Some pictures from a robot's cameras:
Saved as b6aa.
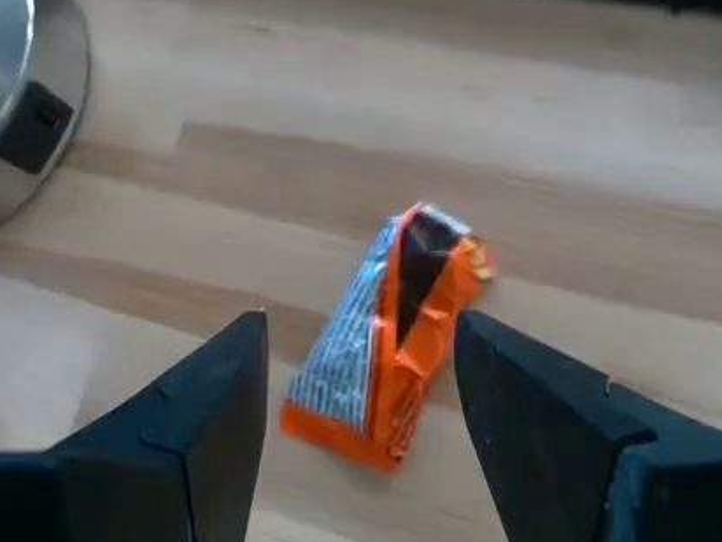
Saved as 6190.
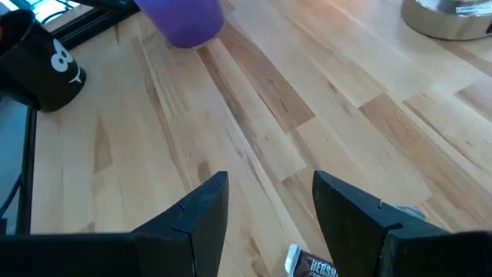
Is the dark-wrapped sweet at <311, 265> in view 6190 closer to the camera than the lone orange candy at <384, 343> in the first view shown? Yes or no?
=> No
